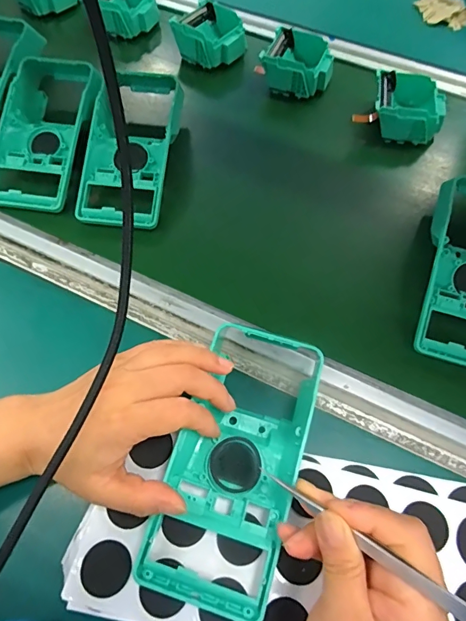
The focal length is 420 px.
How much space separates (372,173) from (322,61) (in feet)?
0.521

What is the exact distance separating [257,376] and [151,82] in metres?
0.345

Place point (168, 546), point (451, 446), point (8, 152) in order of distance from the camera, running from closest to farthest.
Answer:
point (168, 546)
point (451, 446)
point (8, 152)

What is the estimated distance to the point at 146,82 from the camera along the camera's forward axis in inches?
18.43

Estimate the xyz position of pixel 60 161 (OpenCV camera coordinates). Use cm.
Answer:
(-17.7, -15.3, 43.1)

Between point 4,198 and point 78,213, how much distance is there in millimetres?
81

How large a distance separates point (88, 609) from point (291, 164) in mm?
441

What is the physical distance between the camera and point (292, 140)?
0.498 meters

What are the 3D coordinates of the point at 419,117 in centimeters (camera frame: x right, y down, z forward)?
(20.2, -20.8, 45.3)

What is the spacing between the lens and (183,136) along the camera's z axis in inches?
18.77

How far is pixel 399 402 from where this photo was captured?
0.337 metres

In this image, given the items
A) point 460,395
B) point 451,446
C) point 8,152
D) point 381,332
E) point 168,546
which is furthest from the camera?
point 8,152

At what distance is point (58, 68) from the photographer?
465 mm

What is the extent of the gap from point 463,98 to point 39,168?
1.668 ft

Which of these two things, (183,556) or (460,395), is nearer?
(183,556)

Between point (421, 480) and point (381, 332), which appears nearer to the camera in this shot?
point (421, 480)

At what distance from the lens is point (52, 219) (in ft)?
1.378

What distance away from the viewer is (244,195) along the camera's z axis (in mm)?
456

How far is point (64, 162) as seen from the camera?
43.2cm

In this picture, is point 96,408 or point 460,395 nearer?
point 96,408

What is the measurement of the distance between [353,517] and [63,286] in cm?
30.0

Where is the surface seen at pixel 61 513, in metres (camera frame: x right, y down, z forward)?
(-0.122, 0.144, 0.299)

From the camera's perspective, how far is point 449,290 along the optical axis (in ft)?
1.216
